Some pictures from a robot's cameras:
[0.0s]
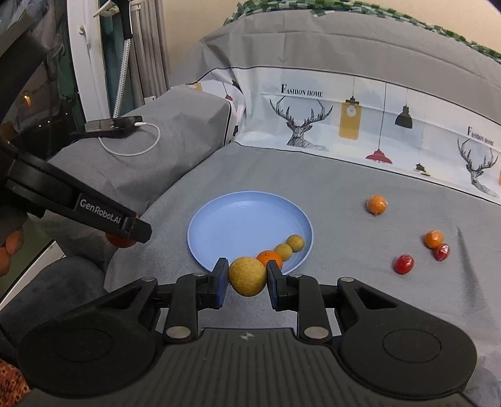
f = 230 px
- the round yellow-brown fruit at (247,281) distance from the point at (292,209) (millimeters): 295
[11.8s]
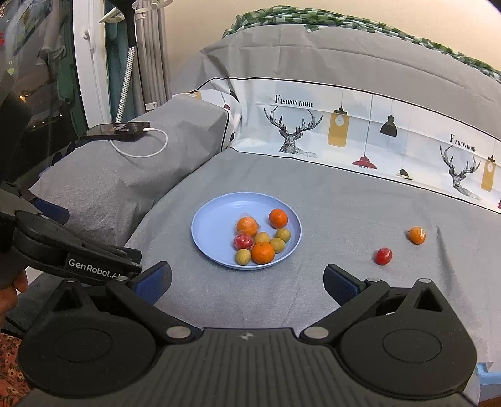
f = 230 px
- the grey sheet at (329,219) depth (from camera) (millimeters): 467
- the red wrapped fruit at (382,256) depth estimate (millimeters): 359
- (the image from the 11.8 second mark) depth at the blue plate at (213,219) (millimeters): 453
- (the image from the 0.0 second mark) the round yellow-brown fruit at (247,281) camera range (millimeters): 126
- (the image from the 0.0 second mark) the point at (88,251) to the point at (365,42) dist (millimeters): 821
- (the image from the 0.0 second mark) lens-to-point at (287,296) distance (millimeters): 94
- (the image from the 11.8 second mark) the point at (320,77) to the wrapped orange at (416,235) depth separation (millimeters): 242
